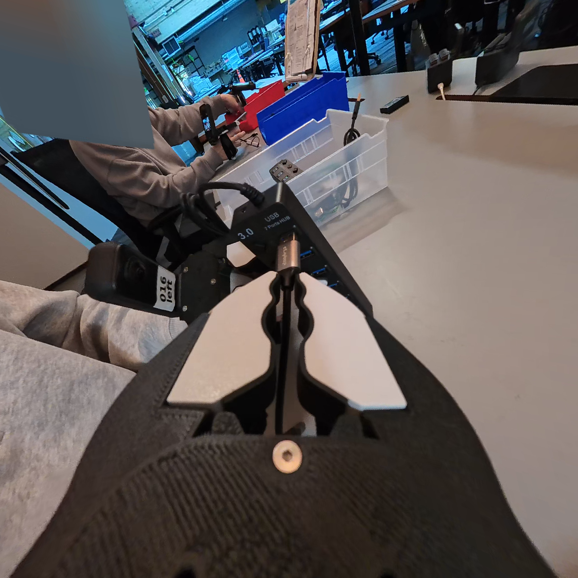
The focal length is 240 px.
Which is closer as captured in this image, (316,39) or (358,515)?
(358,515)

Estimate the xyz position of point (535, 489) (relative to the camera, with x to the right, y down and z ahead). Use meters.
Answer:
(0.154, 0.125, 0.151)

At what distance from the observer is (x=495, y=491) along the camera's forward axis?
49mm

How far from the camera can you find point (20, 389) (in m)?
0.227

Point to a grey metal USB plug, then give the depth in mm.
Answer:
[287,255], 151 mm

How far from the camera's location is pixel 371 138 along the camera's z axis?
0.348 meters

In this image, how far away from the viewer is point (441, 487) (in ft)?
0.153

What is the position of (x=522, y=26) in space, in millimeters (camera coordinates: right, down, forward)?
(397, -448, 413)

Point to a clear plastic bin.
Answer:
(337, 162)

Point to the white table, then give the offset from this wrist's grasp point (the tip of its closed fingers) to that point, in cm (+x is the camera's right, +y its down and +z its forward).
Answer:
(469, 250), offset (20.5, -3.7, 12.9)

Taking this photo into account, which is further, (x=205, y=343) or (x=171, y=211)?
(x=171, y=211)

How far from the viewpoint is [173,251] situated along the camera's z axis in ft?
3.830

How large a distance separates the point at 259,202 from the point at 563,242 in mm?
297

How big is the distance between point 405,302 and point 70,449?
0.363 metres

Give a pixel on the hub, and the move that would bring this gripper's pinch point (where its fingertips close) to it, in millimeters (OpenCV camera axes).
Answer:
[315,228], offset (20, -37, 32)

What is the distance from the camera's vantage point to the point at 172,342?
0.082 m

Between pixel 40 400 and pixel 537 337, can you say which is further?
pixel 40 400

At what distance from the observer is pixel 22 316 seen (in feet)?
0.971

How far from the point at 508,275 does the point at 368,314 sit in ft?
0.472

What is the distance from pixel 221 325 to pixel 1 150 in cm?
90.9

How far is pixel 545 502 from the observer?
0.481 feet
